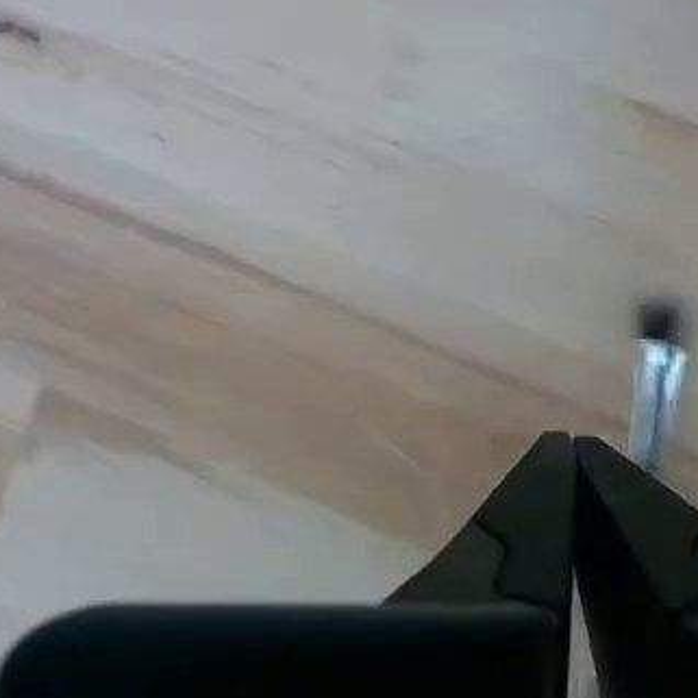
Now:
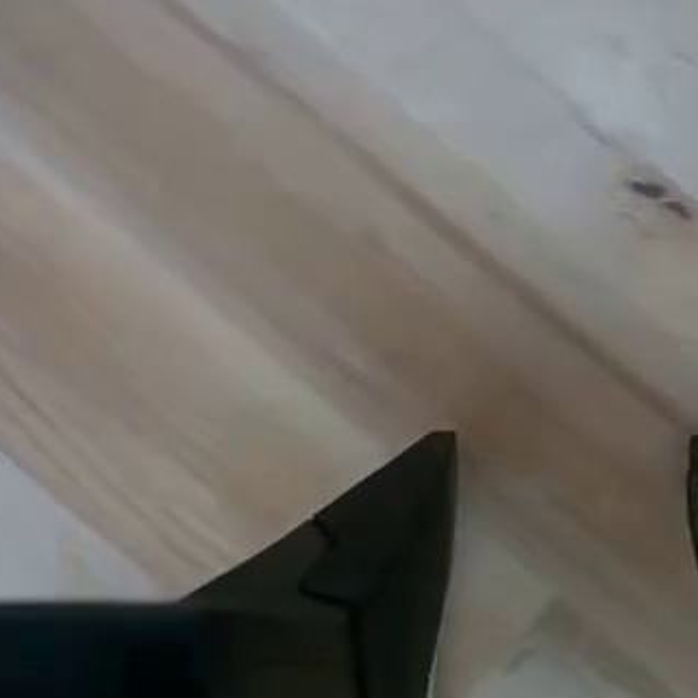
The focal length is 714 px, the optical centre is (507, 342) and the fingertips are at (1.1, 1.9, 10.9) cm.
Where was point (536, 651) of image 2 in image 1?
[40, 435]
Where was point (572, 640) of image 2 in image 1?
[70, 420]
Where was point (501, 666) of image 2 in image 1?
[20, 457]
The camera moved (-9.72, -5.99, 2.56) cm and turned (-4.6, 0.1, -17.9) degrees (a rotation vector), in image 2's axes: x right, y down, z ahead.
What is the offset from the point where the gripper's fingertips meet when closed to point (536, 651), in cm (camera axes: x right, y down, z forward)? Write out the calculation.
In image 1: (40, 435)
Lens distortion: small
With the camera's turn undone = (40, 435) rotated by (4.6, -0.1, 17.9) degrees = (41, 230)
Disparity in x = 41 − 536 = -495 px
Pixels from centre = 41 − 507 = -466 px
Depth = (focal length × move right − pixels from centre × move ahead) / disparity = (714 × (-9.72) − (-466) × 2.56) / (-495) = (-6940.08 − (-1192.96)) / (-495) = -5747.12 / (-495) = 11.6 cm
Right of the camera = (x − centre x) × depth / focal length = (536 − 507) × 11.6 / 714 = 0.5 cm
Down from the camera = (y − centre y) × depth / focal length = (651 − 342) × 11.6 / 714 = 5.0 cm
Offset = (right, down, depth) − fingertips = (0.5, 5.0, 11.6) − (1.1, 1.9, 10.9) = (-0.6, 3.1, 0.7) cm
If I closed now, would that point be between the fingertips? no
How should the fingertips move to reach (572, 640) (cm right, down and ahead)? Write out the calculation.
In image 1: (70, 420)
Lens distortion: small
With the camera's turn undone = (70, 420) rotated by (4.6, -0.1, 17.9) degrees = (73, 225)
Disparity in x = 73 − 572 = -499 px
Pixels from centre = 73 − 507 = -434 px
Depth = (focal length × move right − pixels from centre × move ahead) / disparity = (714 × (-9.72) − (-434) × 2.56) / (-499) = (-6940.08 − (-1111.04)) / (-499) = -5829.04 / (-499) = 11.7 cm
Right of the camera = (x − centre x) × depth / focal length = (572 − 507) × 11.7 / 714 = 1.1 cm
Down from the camera = (y − centre y) × depth / focal length = (640 − 342) × 11.7 / 714 = 4.9 cm
Offset = (right, down, depth) − fingertips = (1.1, 4.9, 11.7) − (1.1, 1.9, 10.9) = (0.0, 3.0, 0.8) cm
If I closed now, would that point be between the fingertips? no
